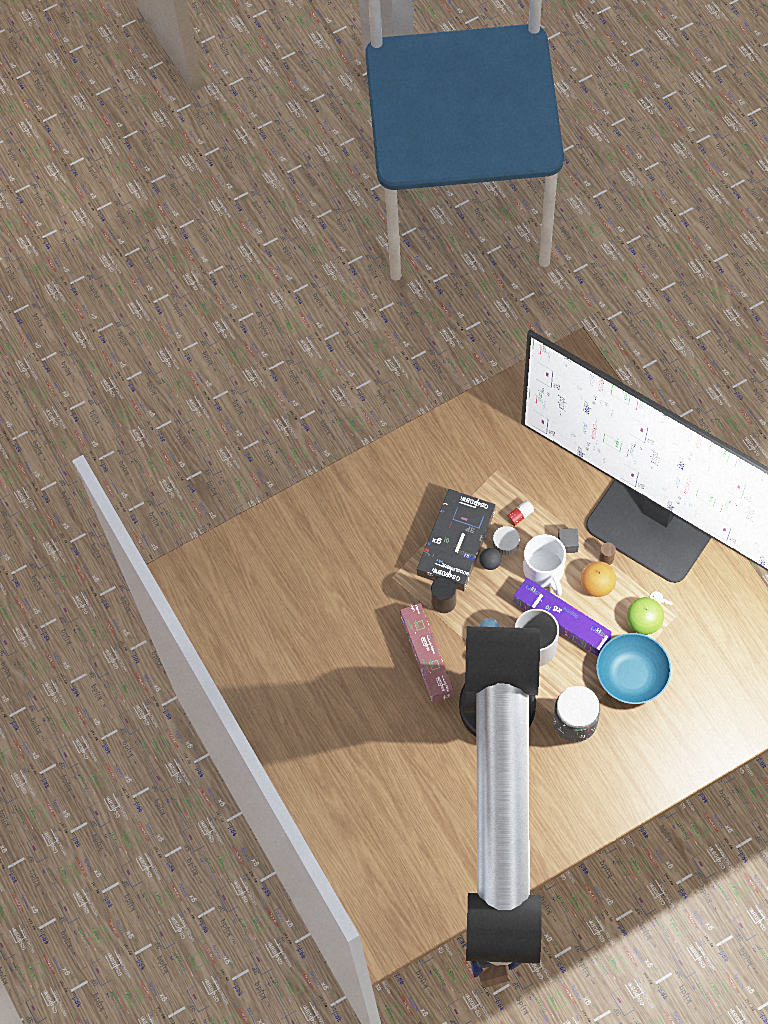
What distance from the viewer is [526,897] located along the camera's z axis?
3154 mm

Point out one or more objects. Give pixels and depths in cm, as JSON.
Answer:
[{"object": "cap", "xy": [506, 540], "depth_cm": 379.9}, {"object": "battery", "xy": [520, 513], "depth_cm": 381.9}]

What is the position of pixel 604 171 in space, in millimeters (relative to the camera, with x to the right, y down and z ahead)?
(573, -884, 5102)

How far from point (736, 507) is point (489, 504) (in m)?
0.518

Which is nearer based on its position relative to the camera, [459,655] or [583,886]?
[459,655]

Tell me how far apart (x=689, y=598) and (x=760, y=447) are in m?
1.119

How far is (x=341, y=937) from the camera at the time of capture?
10.282 feet

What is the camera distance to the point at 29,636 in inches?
183.53

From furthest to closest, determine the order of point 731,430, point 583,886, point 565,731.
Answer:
point 731,430
point 583,886
point 565,731

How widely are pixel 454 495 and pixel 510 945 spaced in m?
1.011

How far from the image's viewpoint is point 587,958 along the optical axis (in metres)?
4.326

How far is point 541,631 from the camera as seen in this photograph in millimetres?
3746

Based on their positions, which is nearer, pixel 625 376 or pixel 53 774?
pixel 53 774

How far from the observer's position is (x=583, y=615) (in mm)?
3718

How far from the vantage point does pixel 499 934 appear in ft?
10.235

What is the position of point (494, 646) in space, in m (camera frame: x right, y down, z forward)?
(0.177, 0.216, 3.149)

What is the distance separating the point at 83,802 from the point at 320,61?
2.088m

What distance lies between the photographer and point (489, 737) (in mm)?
3154
